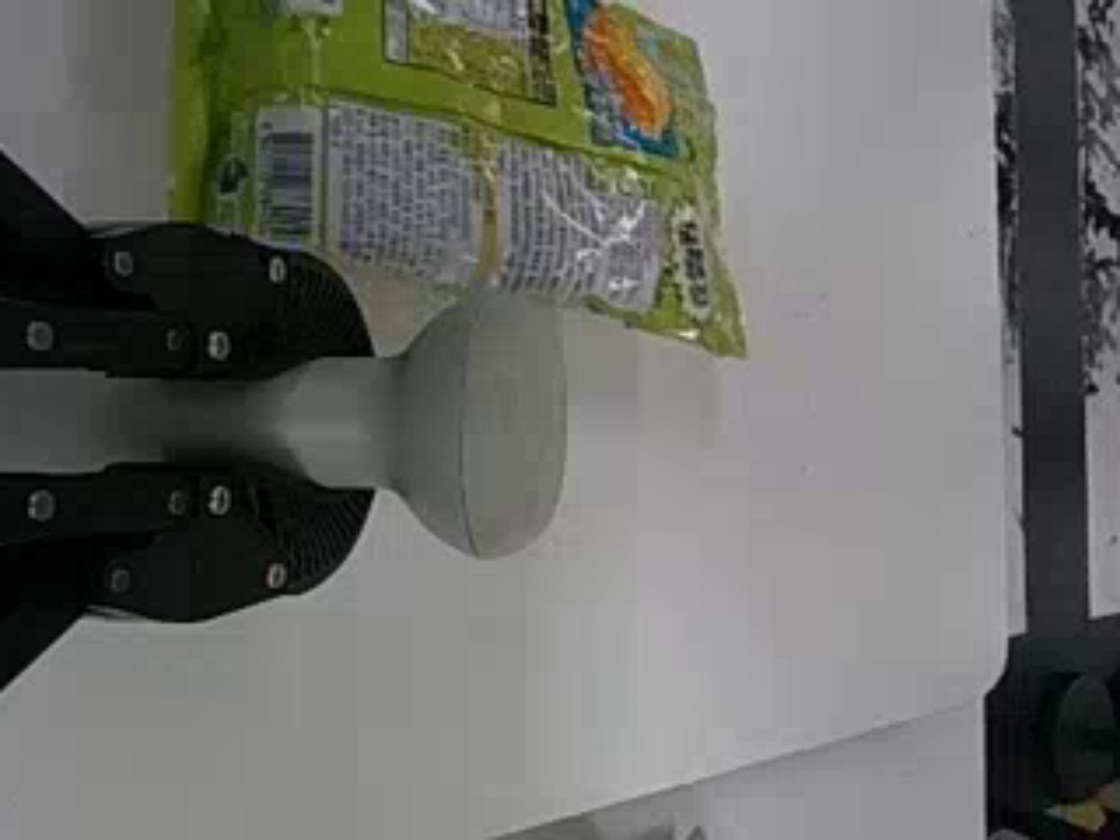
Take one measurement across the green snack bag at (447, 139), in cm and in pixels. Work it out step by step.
Physical size ≈ 21.5 cm
Edge pixels: (178, 91), (715, 188)
Apparent size = √((715 − 178)² + (188 − 91)²) = 546 px
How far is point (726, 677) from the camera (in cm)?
39.9
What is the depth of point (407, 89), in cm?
25.6
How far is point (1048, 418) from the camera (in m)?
2.002
